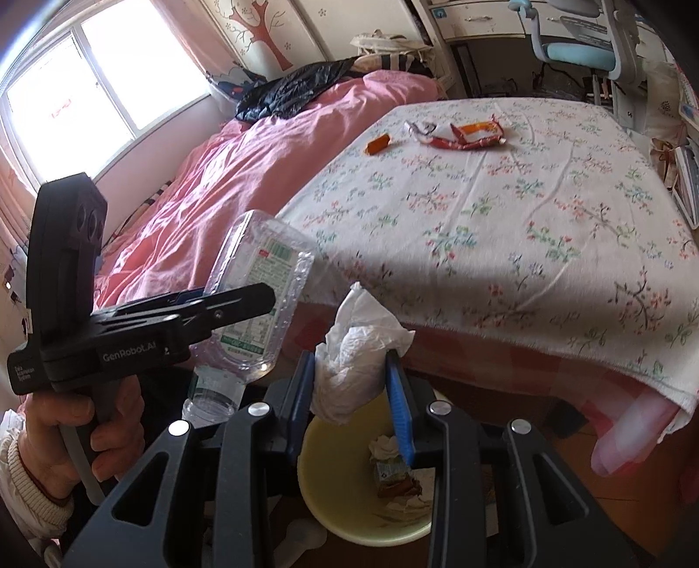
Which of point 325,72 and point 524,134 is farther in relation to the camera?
point 325,72

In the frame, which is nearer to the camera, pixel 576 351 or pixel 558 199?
pixel 576 351

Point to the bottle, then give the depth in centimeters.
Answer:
(274, 271), 15.8 centimeters

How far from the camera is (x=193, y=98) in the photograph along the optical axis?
1152 millimetres

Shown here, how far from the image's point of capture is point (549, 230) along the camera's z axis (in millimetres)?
156

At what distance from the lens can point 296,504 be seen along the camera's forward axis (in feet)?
1.488

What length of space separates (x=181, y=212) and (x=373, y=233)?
0.526 m

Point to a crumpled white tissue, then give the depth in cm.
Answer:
[355,362], 11.0 cm

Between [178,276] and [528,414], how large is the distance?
0.647m

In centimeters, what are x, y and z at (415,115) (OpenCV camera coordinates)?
(13.2, -35.9, 44.2)

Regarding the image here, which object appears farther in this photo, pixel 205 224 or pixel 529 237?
pixel 205 224

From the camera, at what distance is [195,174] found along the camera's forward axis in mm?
895

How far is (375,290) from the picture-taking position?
24.1 cm

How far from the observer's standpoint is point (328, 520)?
8.95 inches

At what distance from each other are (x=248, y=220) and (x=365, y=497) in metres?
0.452

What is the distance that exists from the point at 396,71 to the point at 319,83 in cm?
29.3

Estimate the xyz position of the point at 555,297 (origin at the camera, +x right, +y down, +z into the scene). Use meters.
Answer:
(0.133, 0.002, 0.137)

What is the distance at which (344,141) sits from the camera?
46.0cm

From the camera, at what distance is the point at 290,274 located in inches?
6.47
